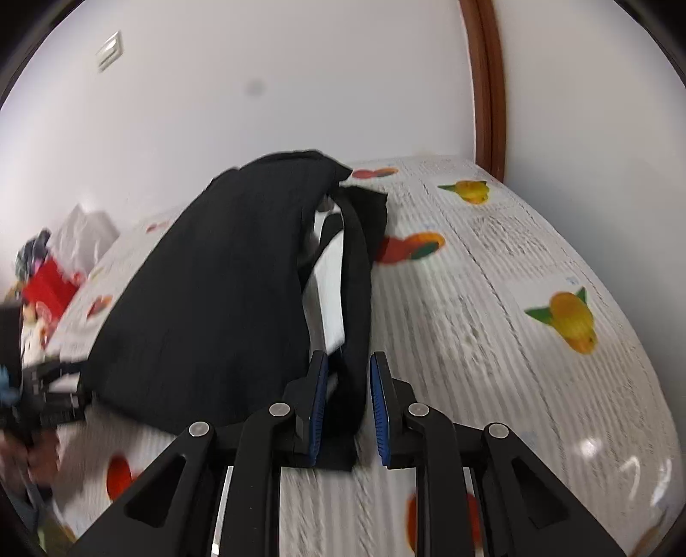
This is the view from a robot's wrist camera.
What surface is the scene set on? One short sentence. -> It is a surface with a whitish, fruit-patterned cover, next to pale walls.
Of point (412, 187) and point (411, 293), which sits deeper in the scene? -> Point (412, 187)
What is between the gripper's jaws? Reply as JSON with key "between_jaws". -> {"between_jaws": "black and white fabric"}
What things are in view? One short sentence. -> A black garment with a white strip, a fruit-patterned cover, a white plastic bag, a red item, a wall switch and parts of two grippers are in view.
